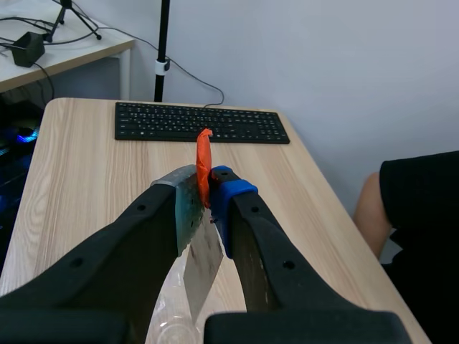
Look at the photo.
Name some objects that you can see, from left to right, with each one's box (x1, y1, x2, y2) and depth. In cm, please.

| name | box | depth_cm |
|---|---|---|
| white table | [0, 0, 135, 100] | 72.3 |
| black box | [10, 32, 44, 67] | 65.5 |
| black pole | [44, 6, 66, 43] | 76.4 |
| black keyboard | [115, 102, 290, 144] | 61.3 |
| clear plastic bottle | [147, 249, 202, 344] | 36.8 |
| black pole | [154, 0, 170, 102] | 68.4 |

